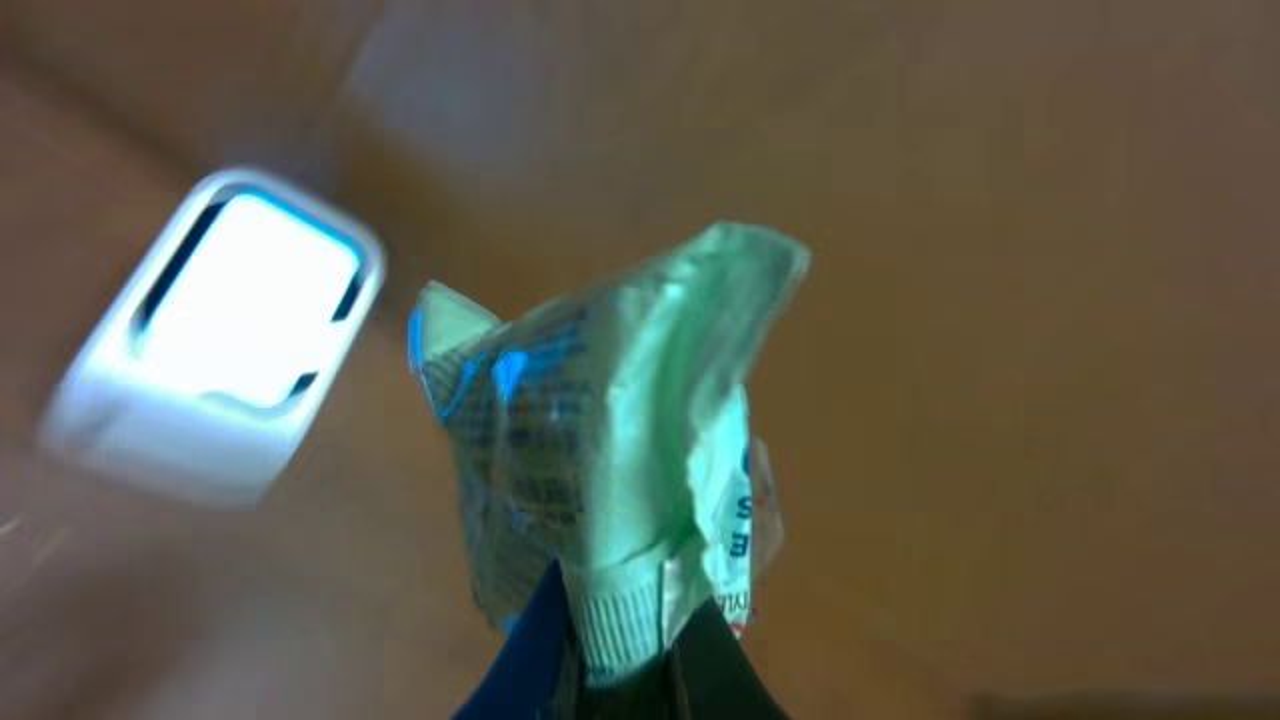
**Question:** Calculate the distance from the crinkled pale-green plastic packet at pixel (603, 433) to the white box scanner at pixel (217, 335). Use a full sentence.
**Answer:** The crinkled pale-green plastic packet and the white box scanner sit about 0.264 meters from each other.

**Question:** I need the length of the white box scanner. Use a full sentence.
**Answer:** The physical length of the white box scanner comes to roughly 0.170 meters.

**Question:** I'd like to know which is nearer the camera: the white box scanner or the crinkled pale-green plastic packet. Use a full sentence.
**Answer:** Between the white box scanner and the crinkled pale-green plastic packet, the one closer to the camera is the crinkled pale-green plastic packet.

